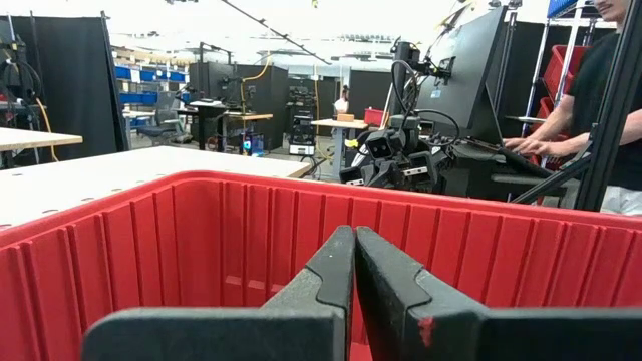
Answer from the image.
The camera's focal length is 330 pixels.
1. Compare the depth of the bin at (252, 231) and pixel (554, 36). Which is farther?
Pixel (554, 36), I'd say.
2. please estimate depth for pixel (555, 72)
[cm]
About 206.0 cm.
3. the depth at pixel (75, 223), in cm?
The depth is 25.4 cm.
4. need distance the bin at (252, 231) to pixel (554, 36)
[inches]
They're about 106.9 in apart.
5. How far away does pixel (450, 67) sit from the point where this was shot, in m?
Looks like 1.649 m.
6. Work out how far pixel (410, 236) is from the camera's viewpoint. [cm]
Approximately 35.3 cm.
